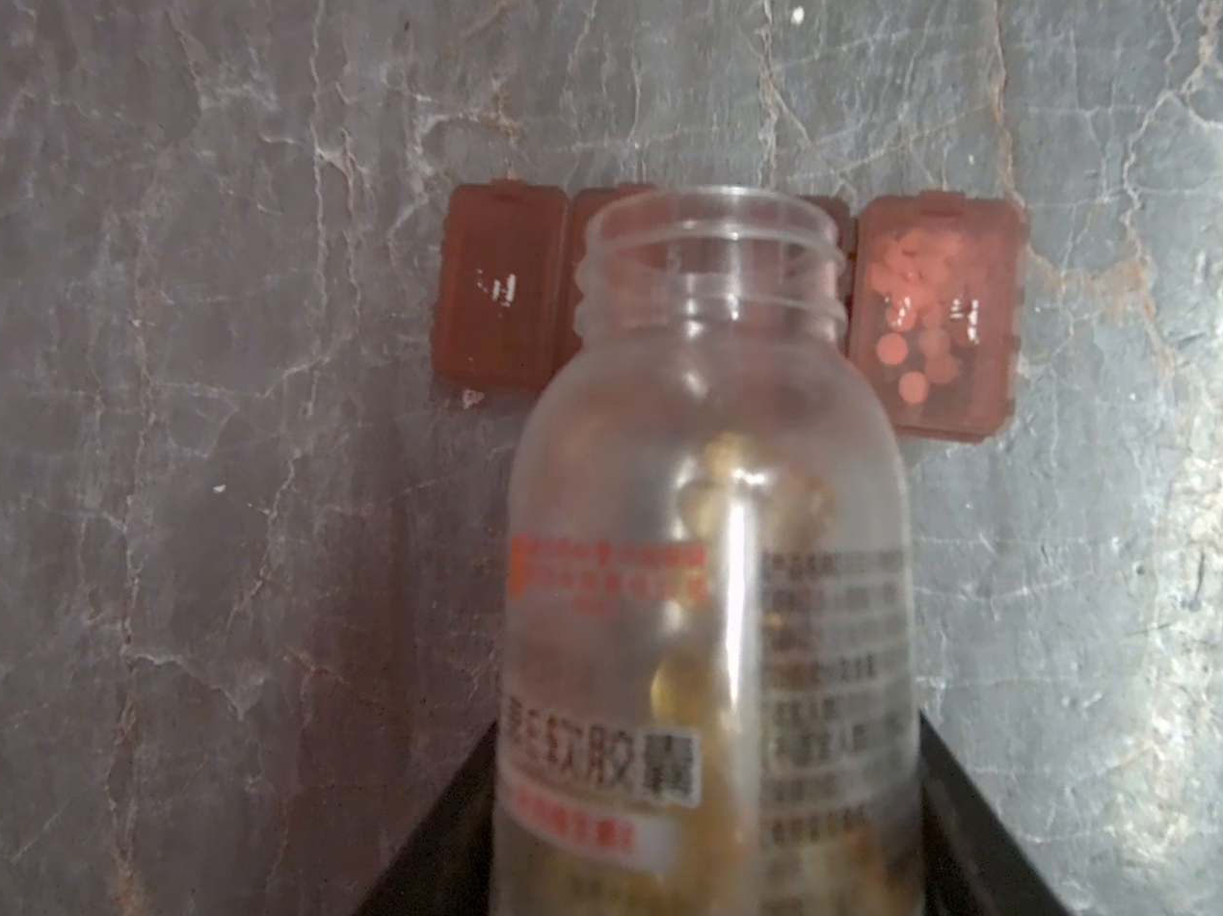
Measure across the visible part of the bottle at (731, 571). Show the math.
Physical span ~ 4.4 cm
Opposite edges: (508, 571), (909, 571)
Span in pixels = 909 - 508 = 401 px
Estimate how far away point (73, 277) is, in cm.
19.5
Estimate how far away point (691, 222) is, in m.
0.07
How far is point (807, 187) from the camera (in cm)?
14.4
